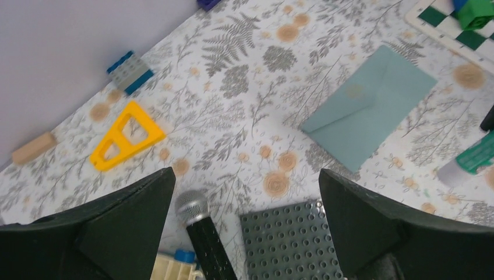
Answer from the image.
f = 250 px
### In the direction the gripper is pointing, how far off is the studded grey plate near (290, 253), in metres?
0.025 metres.

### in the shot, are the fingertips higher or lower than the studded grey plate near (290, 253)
Higher.

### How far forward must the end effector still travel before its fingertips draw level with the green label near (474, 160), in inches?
1.4 inches.

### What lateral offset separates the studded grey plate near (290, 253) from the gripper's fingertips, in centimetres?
Right by 6.3 centimetres.

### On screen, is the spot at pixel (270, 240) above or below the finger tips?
Below.

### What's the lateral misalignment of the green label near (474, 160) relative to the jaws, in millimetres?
Right by 184 millimetres.

